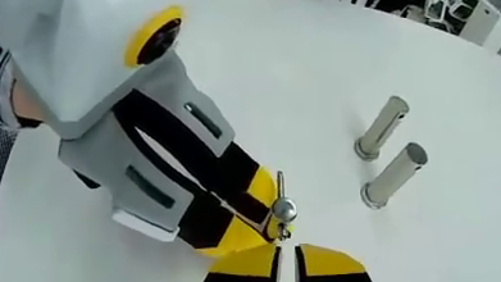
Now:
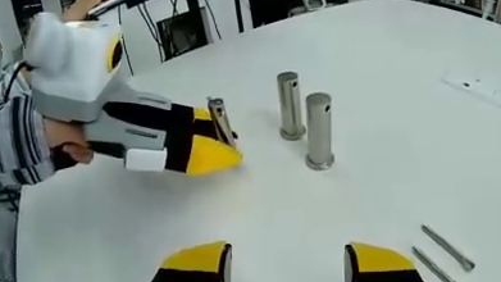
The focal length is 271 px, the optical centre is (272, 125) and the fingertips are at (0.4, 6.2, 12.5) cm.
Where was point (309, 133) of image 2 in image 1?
[384, 170]
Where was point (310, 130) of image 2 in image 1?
[387, 168]
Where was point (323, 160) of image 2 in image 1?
[376, 201]
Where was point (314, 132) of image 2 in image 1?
[389, 174]
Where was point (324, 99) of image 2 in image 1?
[421, 157]
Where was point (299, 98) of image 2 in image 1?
[394, 128]
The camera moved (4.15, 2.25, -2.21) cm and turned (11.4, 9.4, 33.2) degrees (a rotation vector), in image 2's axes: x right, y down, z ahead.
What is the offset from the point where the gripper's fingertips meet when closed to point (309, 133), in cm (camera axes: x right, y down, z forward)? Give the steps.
Match in image 1: (384, 170)
Lens distortion: too large to triangulate
Estimated depth ≈ 21.8 cm
Right of the camera = (x − centre x) × depth ÷ focal length = (309 − 272) × 21.8 ÷ 271 = 3.0 cm
Down from the camera = (y − centre y) × depth ÷ focal length = (133 − 125) × 21.8 ÷ 271 = 0.6 cm
From the fingertips = (right, down, depth) − fingertips = (3.0, 0.6, 21.8) − (0.4, 6.2, 12.5) = (2.6, -5.6, 9.3) cm
Would closing now pinch that exact spot? no
